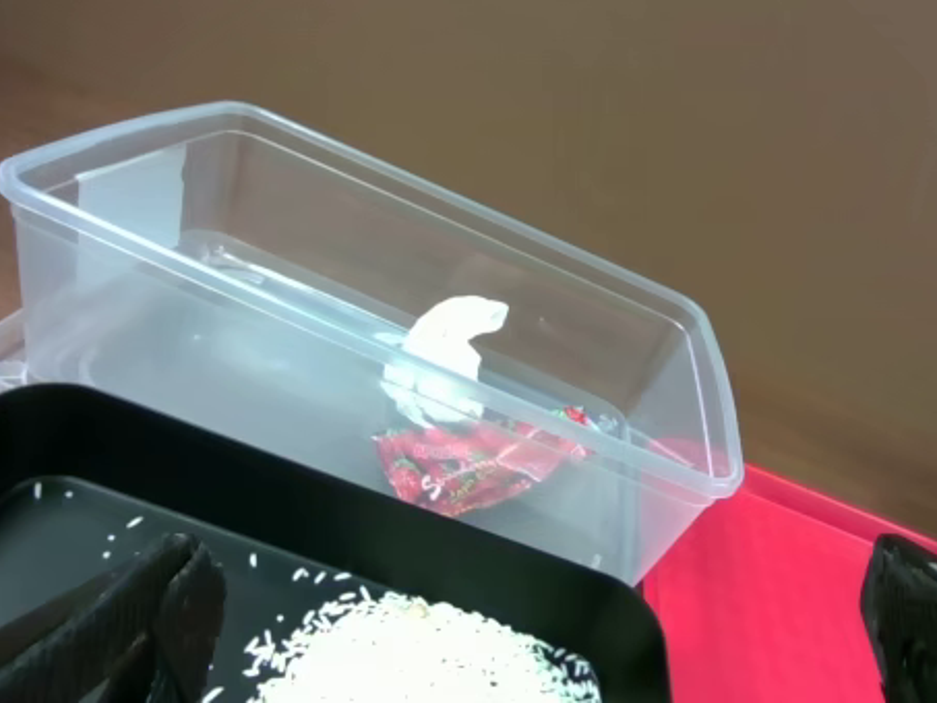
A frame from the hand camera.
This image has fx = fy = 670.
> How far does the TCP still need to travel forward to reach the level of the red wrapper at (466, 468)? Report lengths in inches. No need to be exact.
The remaining forward travel before the fingers are even with the red wrapper at (466, 468) is 6 in.
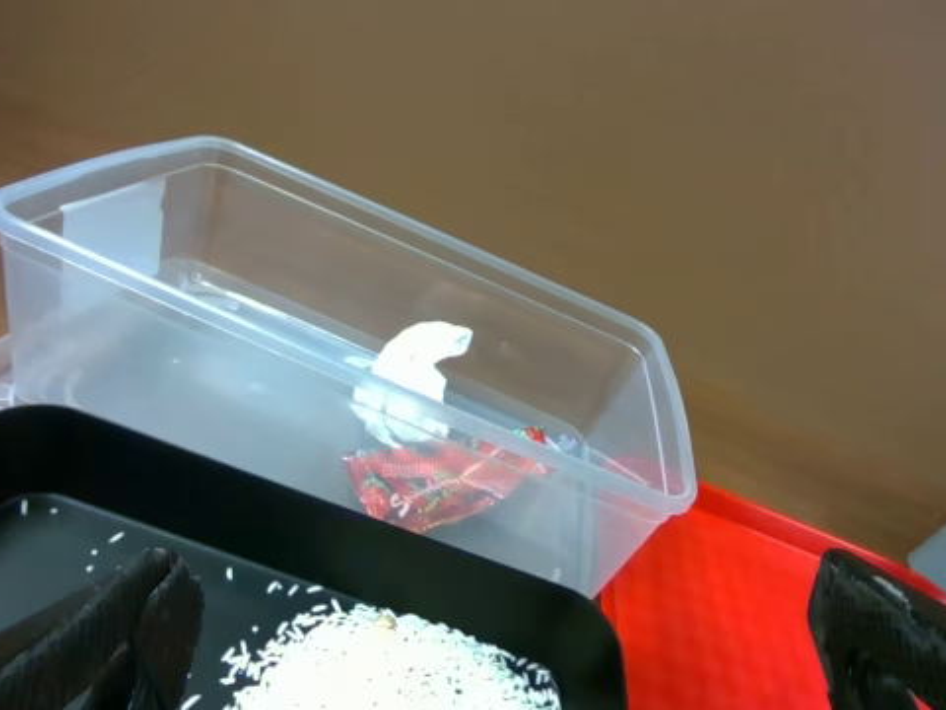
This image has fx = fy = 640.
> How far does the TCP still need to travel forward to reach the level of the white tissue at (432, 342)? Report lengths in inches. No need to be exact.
The remaining forward travel before the fingers are even with the white tissue at (432, 342) is 11 in.
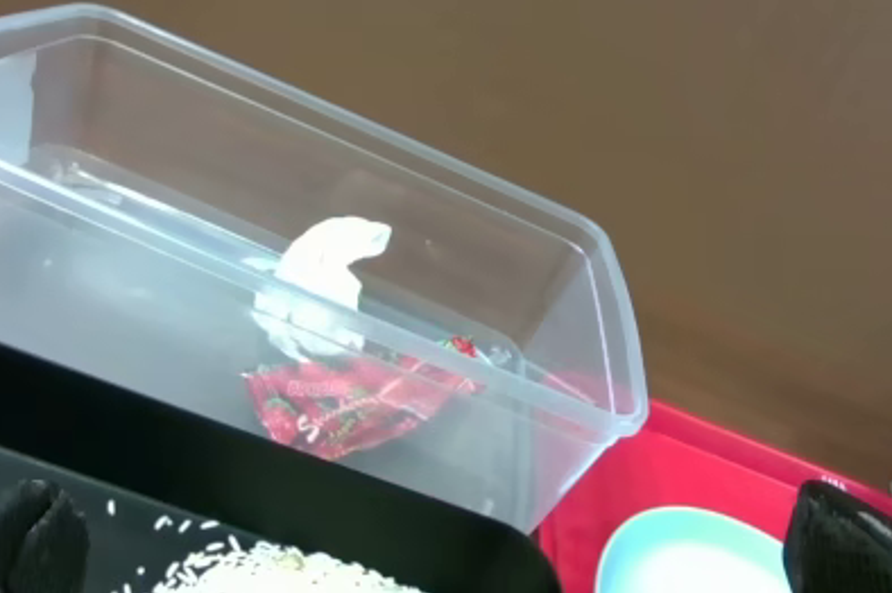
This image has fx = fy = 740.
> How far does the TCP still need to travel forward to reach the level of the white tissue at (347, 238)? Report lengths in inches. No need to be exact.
The remaining forward travel before the fingers are even with the white tissue at (347, 238) is 11 in.
